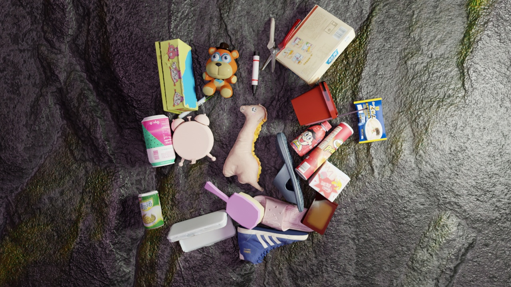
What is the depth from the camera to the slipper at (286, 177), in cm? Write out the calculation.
Opposite edges: (276, 133), (301, 211)
Physical size across the line of sight ≈ 26.5 cm
Size in the image = √((301 − 276)² + (211 − 133)²) = 82 px
Focal length ≈ 370 px
Depth = focal length × physical size ÷ size in the image = 370 × 26.5 ÷ 82 = 119.6 cm
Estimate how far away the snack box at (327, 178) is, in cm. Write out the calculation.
Opposite edges: (316, 171), (341, 190)
Physical size across the line of sight ≈ 10.2 cm
Size in the image = √((341 − 316)² + (190 − 171)²) = 31 px
Depth = focal length × physical size ÷ size in the image = 370 × 10.2 ÷ 31 = 121.7 cm
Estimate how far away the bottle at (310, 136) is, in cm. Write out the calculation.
Opposite edges: (294, 150), (329, 123)
Physical size across the line of sight ≈ 14.2 cm
Size in the image = √((329 − 294)² + (150 − 123)²) = 44 px
Depth = focal length × physical size ÷ size in the image = 370 × 14.2 ÷ 44 = 119.4 cm
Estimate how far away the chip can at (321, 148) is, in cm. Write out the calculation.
Opposite edges: (349, 125), (299, 175)
Physical size across the line of sight ≈ 22.4 cm
Size in the image = √((349 − 299)² + (175 − 125)²) = 71 px
Depth = focal length × physical size ÷ size in the image = 370 × 22.4 ÷ 71 = 116.7 cm
